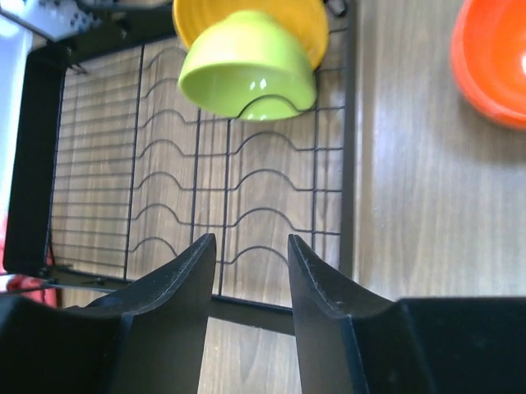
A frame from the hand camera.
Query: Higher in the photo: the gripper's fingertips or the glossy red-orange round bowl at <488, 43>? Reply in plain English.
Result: In the photo, the glossy red-orange round bowl at <488, 43> appears higher than the gripper's fingertips.
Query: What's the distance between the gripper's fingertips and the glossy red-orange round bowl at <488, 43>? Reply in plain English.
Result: That's about 8.1 inches.
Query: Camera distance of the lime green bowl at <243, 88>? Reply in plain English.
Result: Estimated at 11.2 inches.
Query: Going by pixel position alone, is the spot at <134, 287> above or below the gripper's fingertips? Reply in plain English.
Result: The spot at <134, 287> appears below the gripper's fingertips in the picture.
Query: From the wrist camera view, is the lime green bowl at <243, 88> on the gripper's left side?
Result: yes
